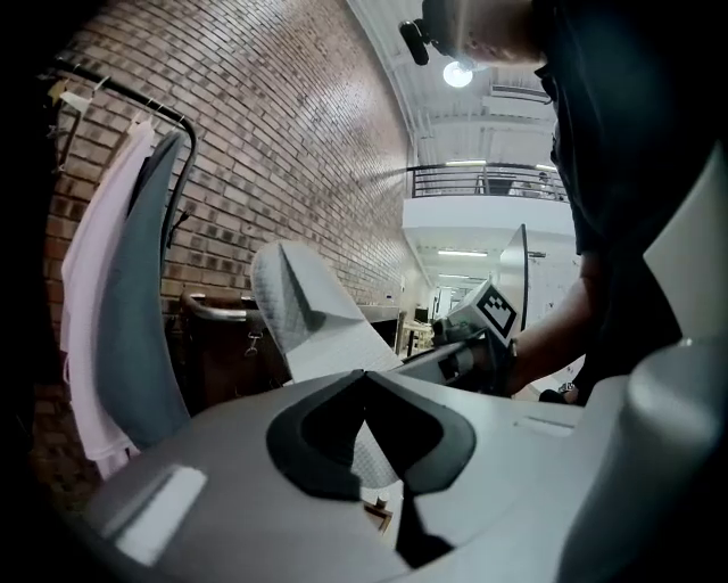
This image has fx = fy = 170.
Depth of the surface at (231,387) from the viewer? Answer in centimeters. about 29.2 centimeters
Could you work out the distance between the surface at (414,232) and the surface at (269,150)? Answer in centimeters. about 298.0 centimeters
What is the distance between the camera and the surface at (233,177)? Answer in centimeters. about 55.9 centimeters
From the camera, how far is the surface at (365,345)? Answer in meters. about 0.180 meters
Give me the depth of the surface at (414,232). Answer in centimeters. about 322.8 centimeters
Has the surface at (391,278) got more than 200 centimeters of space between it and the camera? yes
